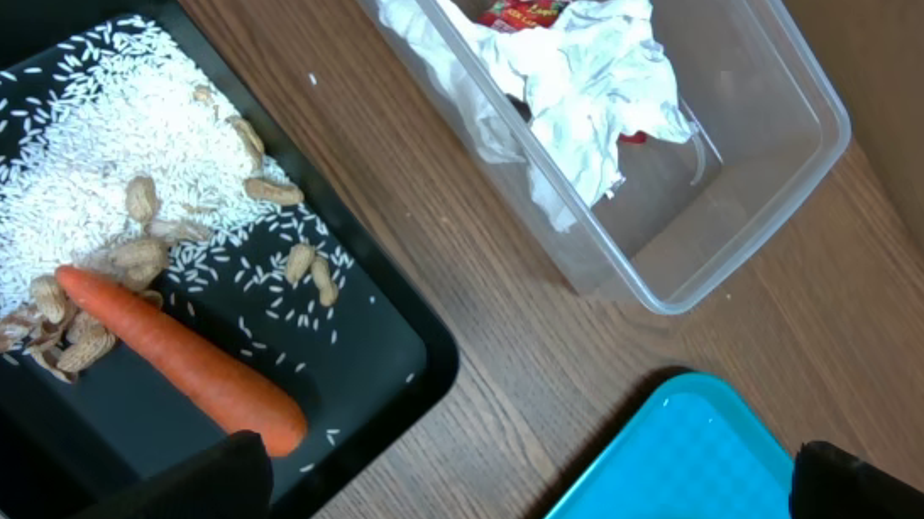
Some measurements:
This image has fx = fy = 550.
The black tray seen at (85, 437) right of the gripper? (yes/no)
No.

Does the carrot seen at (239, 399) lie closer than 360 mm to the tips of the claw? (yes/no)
Yes.

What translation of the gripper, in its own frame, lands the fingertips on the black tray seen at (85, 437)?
217 mm to the left, 116 mm down, 129 mm forward.

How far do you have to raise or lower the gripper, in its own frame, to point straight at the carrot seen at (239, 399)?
101 mm down.

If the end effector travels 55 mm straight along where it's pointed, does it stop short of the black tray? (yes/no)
Yes.

